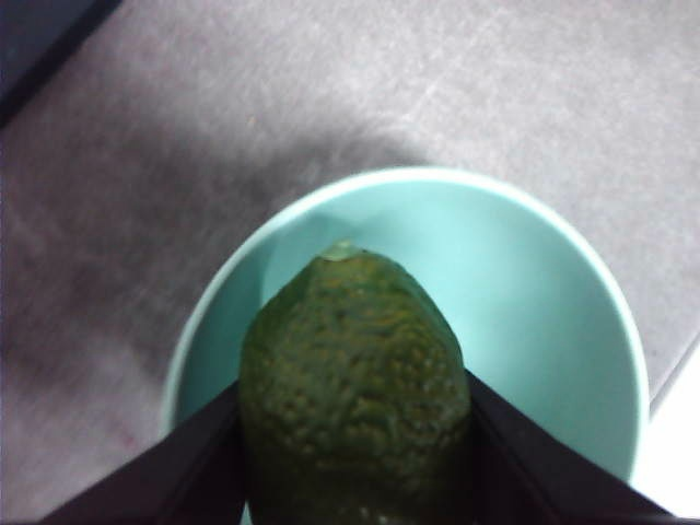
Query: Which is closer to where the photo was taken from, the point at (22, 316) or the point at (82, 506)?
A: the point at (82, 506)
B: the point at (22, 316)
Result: A
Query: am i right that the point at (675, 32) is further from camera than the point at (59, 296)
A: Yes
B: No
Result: A
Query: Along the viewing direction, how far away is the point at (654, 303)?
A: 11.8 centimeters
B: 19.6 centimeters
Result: B
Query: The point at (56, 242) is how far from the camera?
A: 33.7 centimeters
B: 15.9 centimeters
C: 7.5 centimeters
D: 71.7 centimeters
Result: B
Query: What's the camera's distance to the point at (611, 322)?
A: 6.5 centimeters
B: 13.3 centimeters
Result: B
